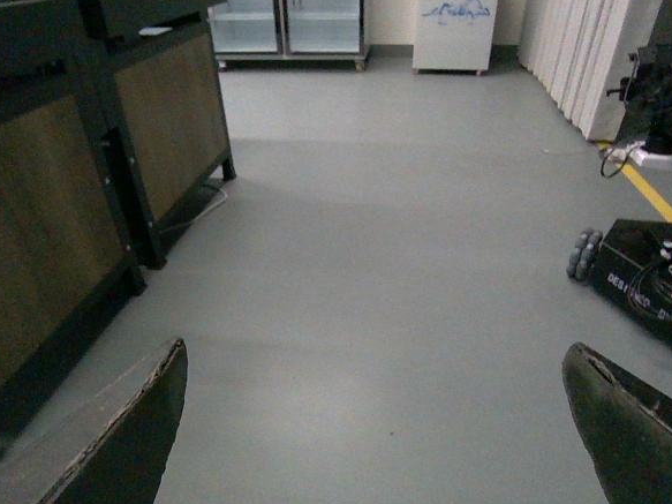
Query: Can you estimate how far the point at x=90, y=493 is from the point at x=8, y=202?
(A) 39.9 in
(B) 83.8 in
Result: (A)
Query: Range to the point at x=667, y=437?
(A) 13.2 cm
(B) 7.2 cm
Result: (B)
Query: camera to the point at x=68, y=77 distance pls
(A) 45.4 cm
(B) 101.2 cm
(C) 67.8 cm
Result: (B)
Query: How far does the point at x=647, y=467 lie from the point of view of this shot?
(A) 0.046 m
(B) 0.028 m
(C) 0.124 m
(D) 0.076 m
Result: (D)
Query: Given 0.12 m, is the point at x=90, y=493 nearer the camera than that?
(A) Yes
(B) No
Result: (A)
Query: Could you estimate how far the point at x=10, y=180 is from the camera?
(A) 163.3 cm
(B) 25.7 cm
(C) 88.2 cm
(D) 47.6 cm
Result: (C)
